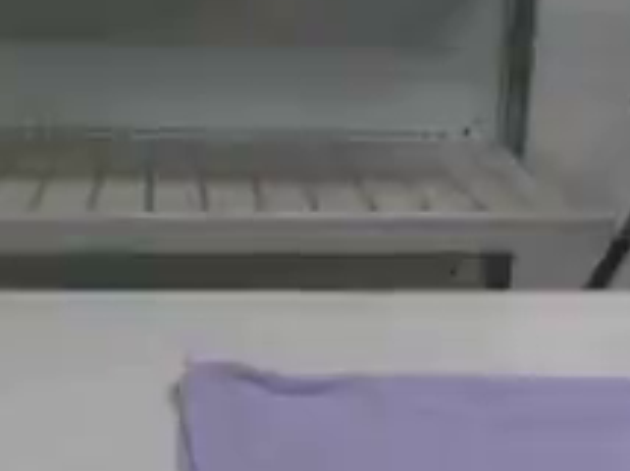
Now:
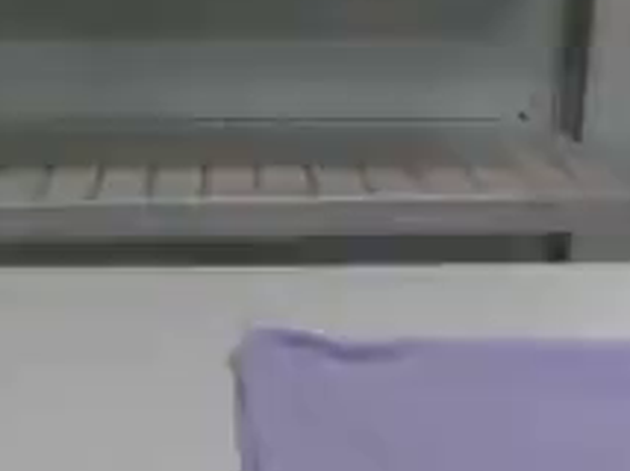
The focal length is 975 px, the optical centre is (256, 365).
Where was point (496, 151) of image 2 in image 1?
[439, 167]
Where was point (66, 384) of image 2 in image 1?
[4, 418]
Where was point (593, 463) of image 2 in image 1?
out of view
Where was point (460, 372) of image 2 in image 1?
[404, 406]
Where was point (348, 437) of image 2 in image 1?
out of view
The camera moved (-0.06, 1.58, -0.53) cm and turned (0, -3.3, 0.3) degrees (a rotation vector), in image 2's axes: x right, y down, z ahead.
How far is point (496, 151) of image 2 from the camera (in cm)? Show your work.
Same point in image 1: (439, 167)
Lens distortion: small
Corrected for the turn = (439, 167) rotated by (0, 3.3, -0.3) degrees = (497, 163)
Disparity in y = 163 - 151 = 12 px
Pixels from centre = 163 - 365 = -202 px
Depth = (focal length · move down - pixels from centre · move ahead) / disparity = (975 · 1.58 - (-202) · (-0.53)) / 12 = (1540.5 - 107.06) / 12 = 1433.44 / 12 = 119.5 cm
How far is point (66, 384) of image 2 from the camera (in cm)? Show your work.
Same point in image 1: (4, 418)
Lens distortion: small
Corrected for the turn = (4, 418) rotated by (0, 3.3, -0.3) degrees = (63, 418)
Disparity in y = 418 - 384 = 34 px
Pixels from centre = 418 - 365 = 53 px
Depth = (focal length · move down - pixels from centre · move ahead) / disparity = (975 · 1.58 - 53 · (-0.53)) / 34 = (1540.5 - (-28.09)) / 34 = 1568.59 / 34 = 46.1 cm
